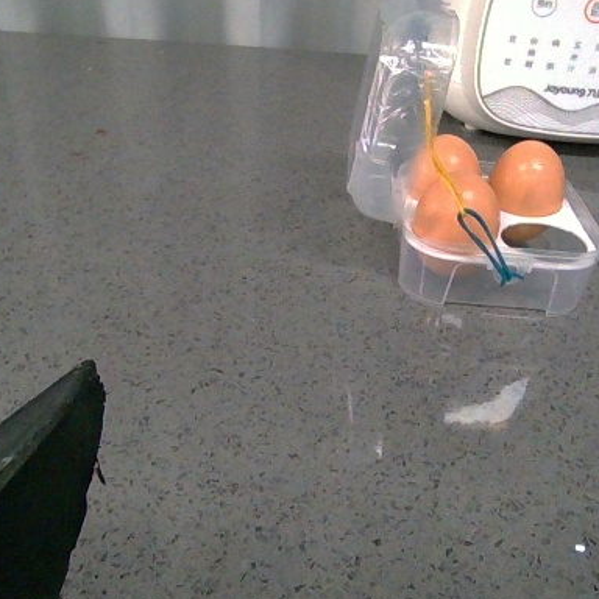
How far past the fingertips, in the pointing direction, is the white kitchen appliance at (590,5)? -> Estimated 39 cm.
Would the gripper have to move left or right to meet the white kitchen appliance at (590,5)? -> My answer: right.
